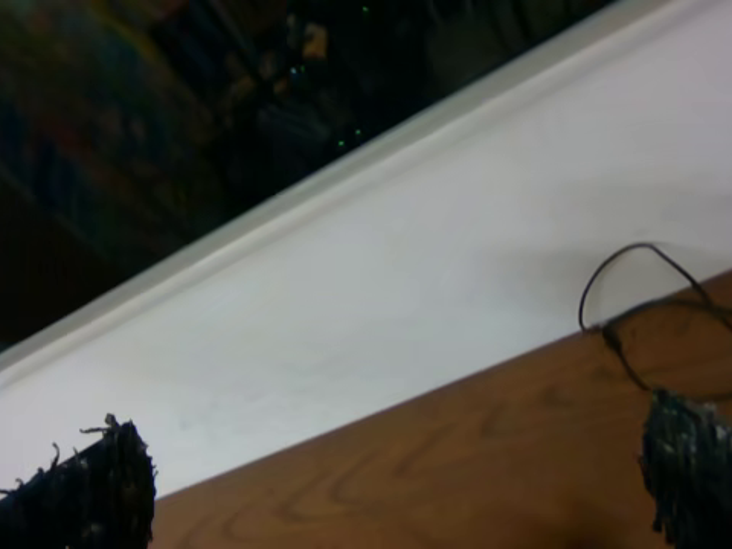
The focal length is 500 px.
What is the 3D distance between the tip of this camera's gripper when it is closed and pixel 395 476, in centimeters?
65.0

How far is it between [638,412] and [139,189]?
189.3cm

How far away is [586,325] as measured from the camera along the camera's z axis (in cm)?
68.7

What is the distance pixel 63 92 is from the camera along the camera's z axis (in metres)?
1.766

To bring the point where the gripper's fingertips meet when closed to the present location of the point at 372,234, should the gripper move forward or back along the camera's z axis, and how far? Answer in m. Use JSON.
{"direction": "forward", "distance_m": 0.474}

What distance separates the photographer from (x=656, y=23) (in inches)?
17.24

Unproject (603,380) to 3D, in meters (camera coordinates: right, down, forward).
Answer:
(0.307, 0.137, 0.628)

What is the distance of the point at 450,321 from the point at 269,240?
10.41 inches

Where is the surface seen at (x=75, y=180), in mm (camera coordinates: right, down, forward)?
(-1006, -326, 1732)

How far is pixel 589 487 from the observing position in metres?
0.554

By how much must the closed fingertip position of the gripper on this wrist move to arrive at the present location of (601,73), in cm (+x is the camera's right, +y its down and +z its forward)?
(22.4, -22.7, 36.9)

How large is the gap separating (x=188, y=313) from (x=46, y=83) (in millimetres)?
1566

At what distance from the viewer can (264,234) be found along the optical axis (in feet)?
1.865

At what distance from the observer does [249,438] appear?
2.674ft

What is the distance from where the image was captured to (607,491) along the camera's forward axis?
1.778 feet

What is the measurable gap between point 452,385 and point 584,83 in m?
0.457

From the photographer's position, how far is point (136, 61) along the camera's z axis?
207.0 centimetres

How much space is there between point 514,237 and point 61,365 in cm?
62.2

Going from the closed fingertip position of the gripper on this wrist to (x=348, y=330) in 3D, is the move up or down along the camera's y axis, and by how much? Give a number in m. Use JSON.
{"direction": "down", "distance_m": 0.040}

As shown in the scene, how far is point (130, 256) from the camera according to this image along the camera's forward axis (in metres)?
1.849

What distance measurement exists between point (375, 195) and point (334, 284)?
13.3cm

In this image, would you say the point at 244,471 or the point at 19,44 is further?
the point at 19,44

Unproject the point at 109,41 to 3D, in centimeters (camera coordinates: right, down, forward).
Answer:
(-102.1, -92.6, 197.8)

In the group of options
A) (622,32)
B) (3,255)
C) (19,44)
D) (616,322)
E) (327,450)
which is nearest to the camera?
(622,32)

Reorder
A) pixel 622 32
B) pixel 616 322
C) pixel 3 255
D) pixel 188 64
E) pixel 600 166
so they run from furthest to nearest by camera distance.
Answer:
pixel 188 64 > pixel 3 255 > pixel 616 322 > pixel 600 166 > pixel 622 32

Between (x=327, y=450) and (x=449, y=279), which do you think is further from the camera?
(x=327, y=450)
